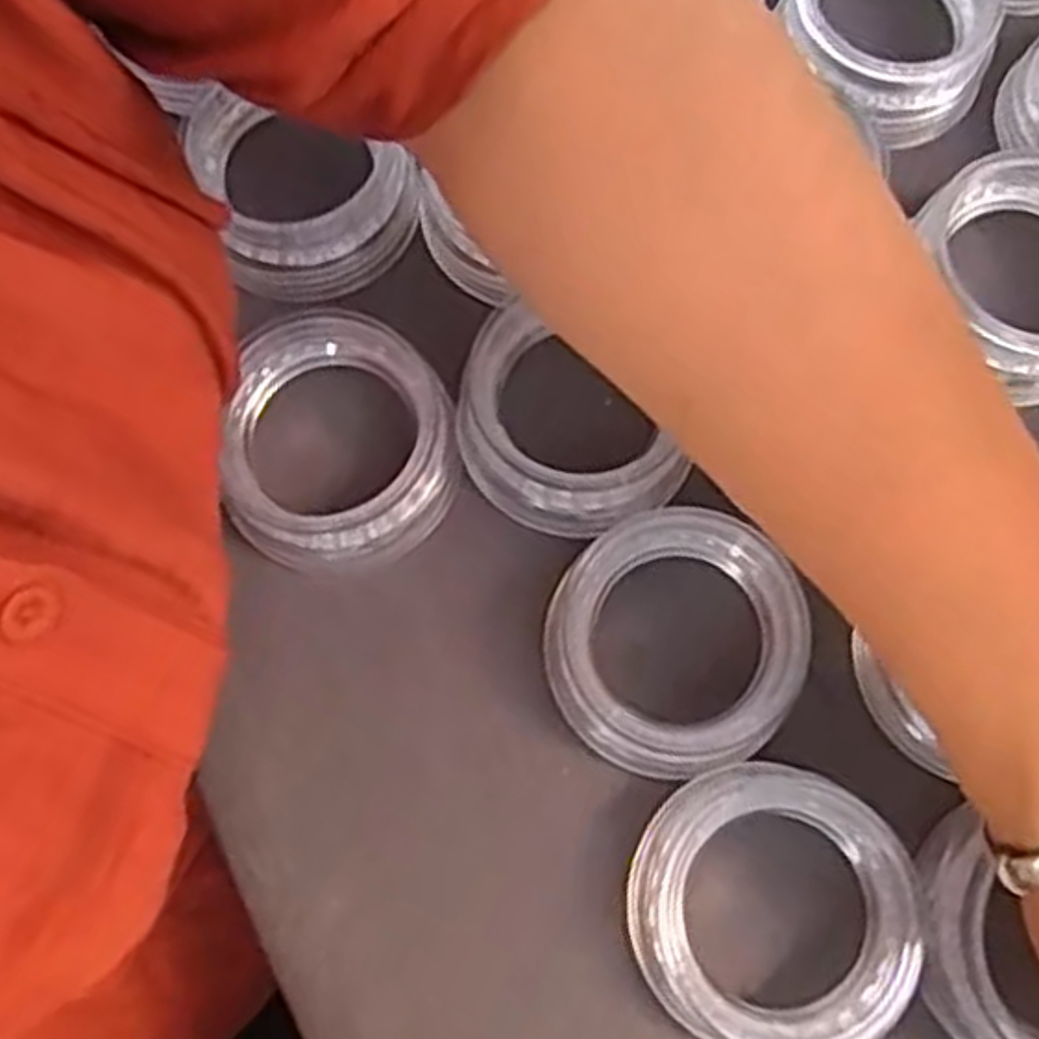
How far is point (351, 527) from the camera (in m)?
0.306
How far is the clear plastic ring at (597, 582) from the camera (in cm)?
30.6
